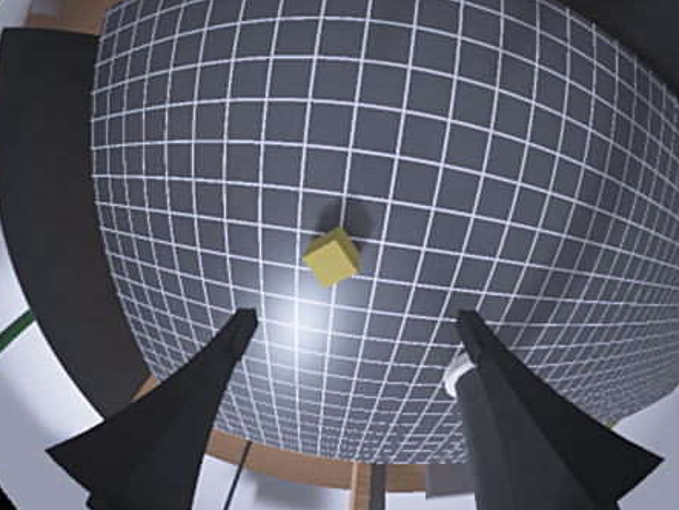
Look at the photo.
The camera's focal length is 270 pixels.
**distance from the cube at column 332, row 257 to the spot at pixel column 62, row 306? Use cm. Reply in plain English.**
I'd say 54.5 centimeters.

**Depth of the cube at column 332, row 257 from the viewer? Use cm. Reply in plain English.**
Its depth is about 22.1 centimeters.

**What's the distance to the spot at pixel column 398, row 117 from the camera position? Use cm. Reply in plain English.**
The depth is 19.8 centimeters.

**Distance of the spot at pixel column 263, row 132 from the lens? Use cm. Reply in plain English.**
21.7 centimeters.

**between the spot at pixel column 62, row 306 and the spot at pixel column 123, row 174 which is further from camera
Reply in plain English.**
The more distant is the spot at pixel column 62, row 306.

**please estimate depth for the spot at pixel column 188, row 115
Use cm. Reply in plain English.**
Maybe 21.5 centimeters.

